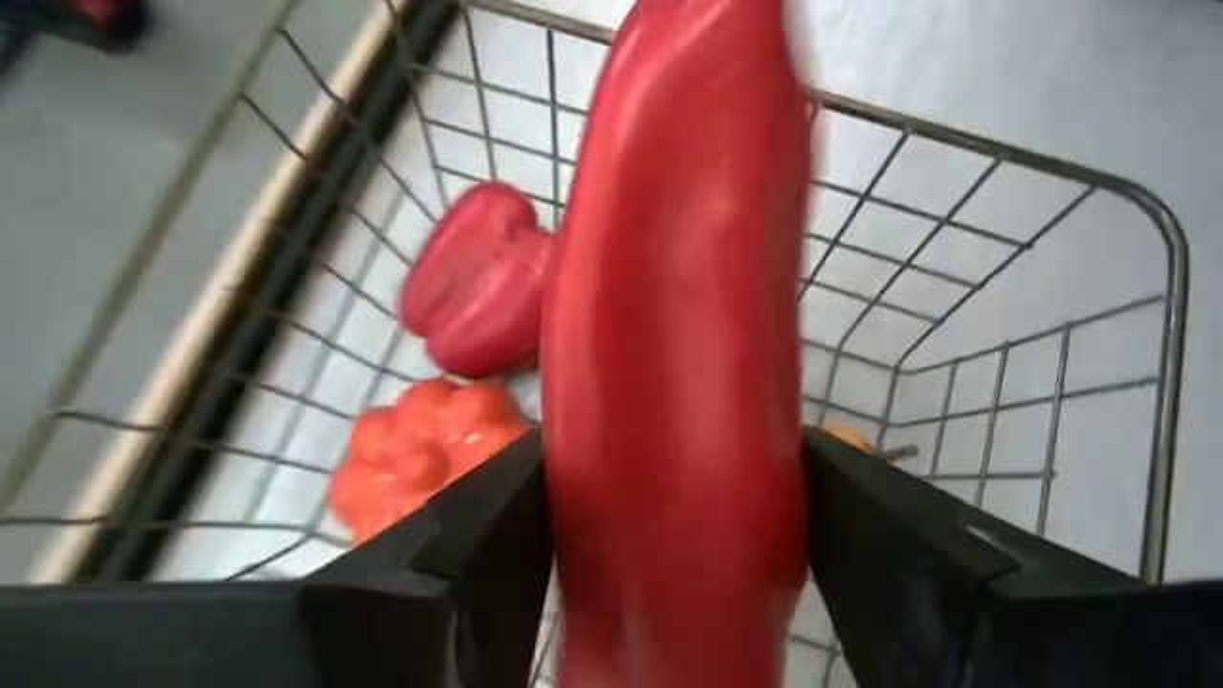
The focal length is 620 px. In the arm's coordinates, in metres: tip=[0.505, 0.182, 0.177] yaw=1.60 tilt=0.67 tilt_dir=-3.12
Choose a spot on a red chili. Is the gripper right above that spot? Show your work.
Red chili: pixel (669, 360)
Where the gripper would land: (674, 458)
Offset right in the picture ≈ -0.004 m
Offset up in the picture ≈ 0.009 m
Picture right, in the arm's axes = (cos(yaw), sin(yaw)) = (cos(1.60), sin(1.60)) = (-0.029, 1.000)
Picture up, in the arm's axes = (-sin(yaw), cos(yaw)) = (-1.000, -0.029)
Move = offset right × picture right + offset up × picture up = -0.004 × (-0.029, 1.000) + 0.009 × (-1.000, -0.029) = (-0.009, -0.004) m
New position = tip + move = (0.505, 0.182) + (-0.009, -0.004) = (0.496, 0.178) m
Distance to move = √((-0.009)² + (-0.004)²) = 0.010 m
Lined up (within 0.02 m)? 0.010 < 0.02, so yes
